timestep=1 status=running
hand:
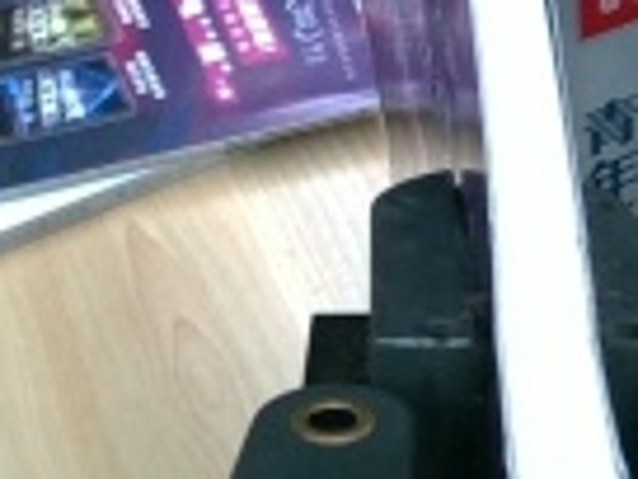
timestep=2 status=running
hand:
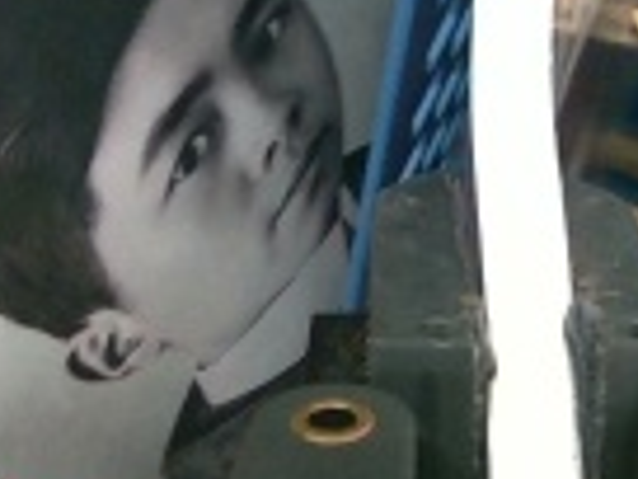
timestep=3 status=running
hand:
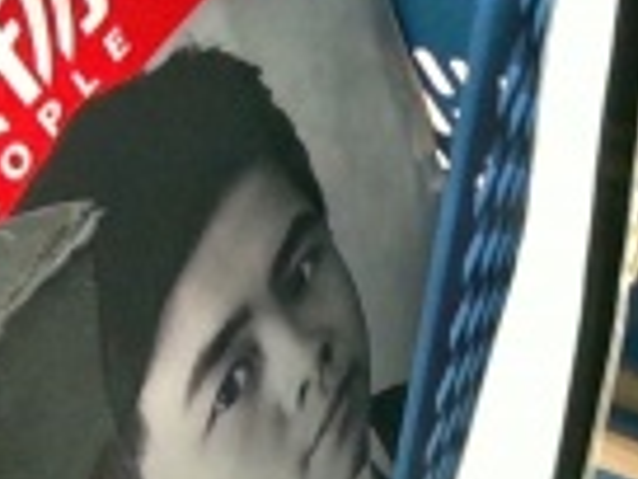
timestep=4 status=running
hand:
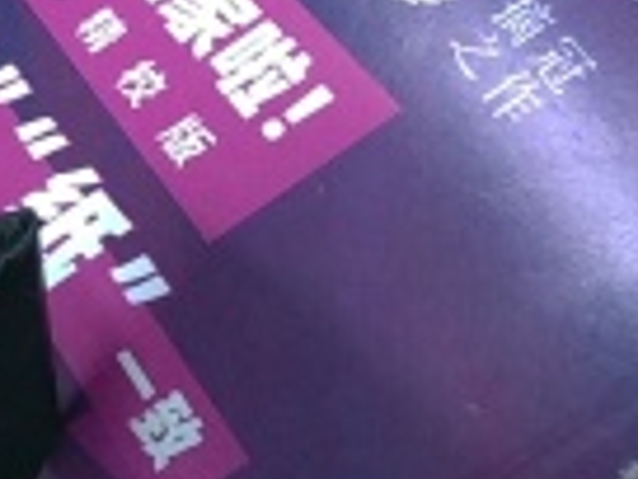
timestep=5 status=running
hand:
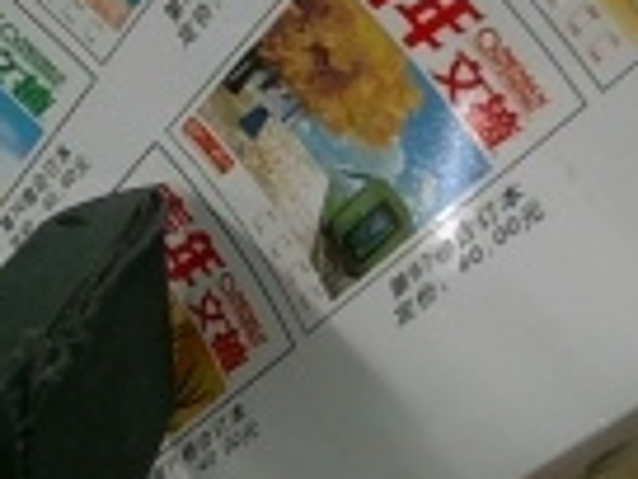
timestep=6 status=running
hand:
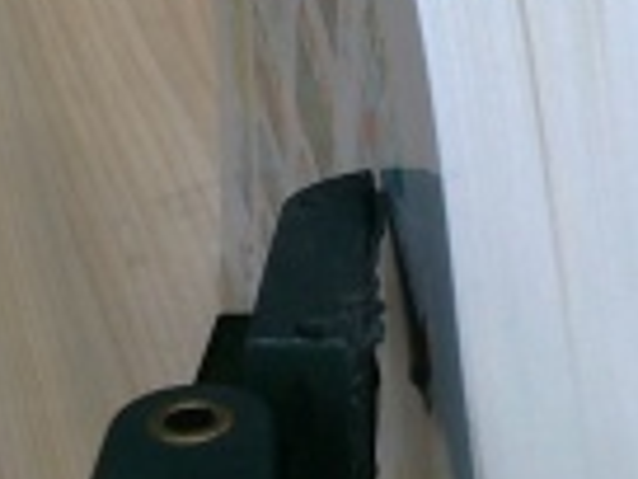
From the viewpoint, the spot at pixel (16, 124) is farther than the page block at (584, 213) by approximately 30.7 centimeters.
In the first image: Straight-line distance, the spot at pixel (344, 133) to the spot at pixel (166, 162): 8.9 centimeters.
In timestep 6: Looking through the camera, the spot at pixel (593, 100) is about 7.4 centimeters away.
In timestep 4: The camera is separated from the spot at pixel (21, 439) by 8.5 centimeters.
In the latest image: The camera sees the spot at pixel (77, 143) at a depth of 37.5 centimeters.
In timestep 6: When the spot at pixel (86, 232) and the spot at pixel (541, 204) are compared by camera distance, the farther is the spot at pixel (86, 232).
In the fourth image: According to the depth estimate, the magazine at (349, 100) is 10.5 centimeters from the camera.
